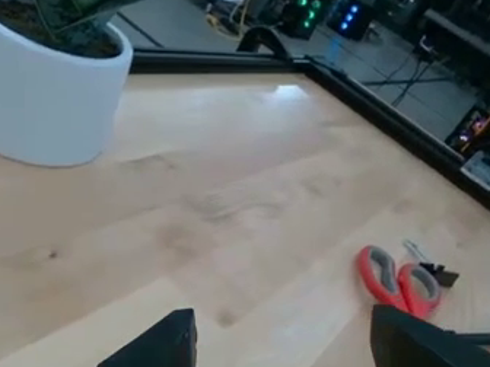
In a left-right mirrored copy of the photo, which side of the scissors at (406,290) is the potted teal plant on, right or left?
right
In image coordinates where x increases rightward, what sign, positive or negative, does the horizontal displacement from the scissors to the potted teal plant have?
negative
